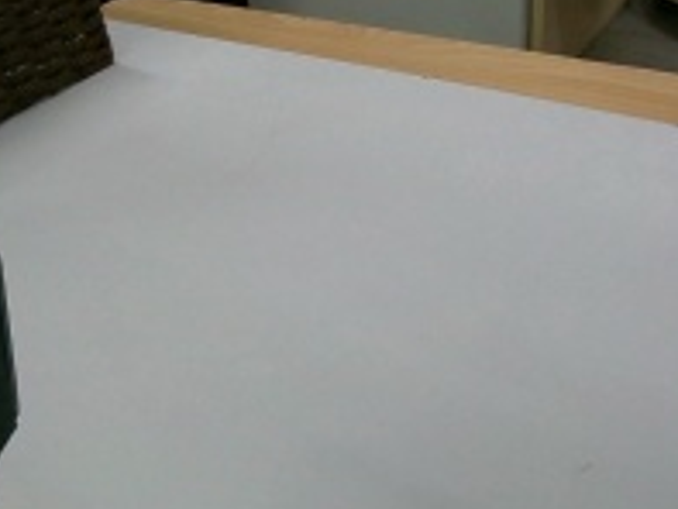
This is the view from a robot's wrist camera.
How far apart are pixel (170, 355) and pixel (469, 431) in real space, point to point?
12.4 centimeters
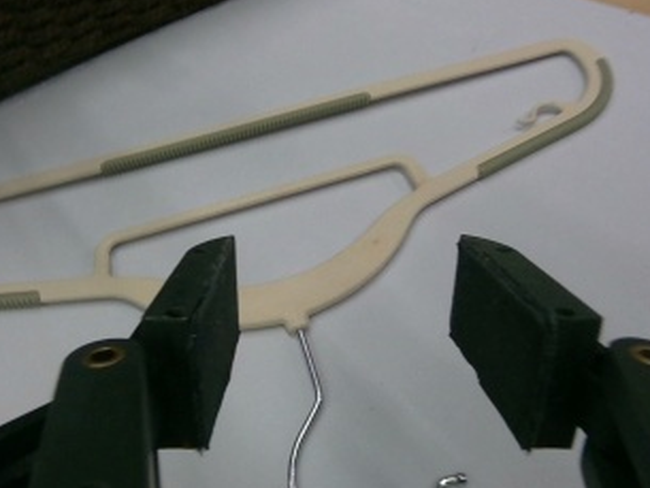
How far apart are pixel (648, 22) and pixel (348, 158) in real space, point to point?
21.8 centimeters
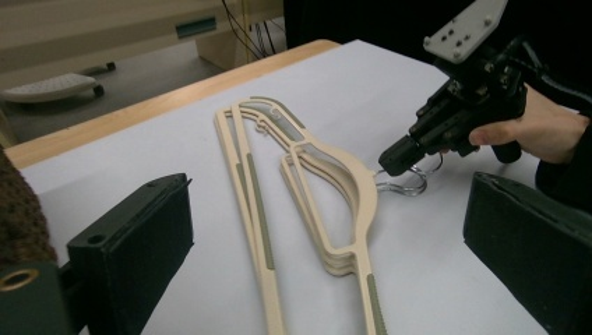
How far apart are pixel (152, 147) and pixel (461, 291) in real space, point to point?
37.0 centimeters
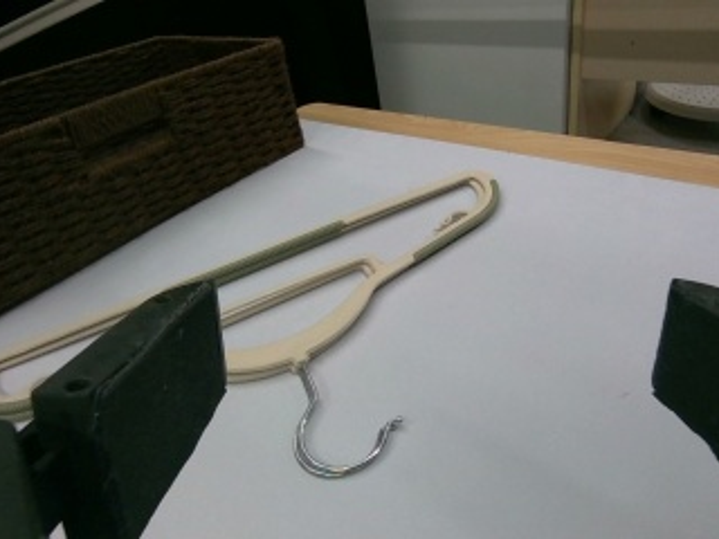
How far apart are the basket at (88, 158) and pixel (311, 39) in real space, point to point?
122.8 centimeters
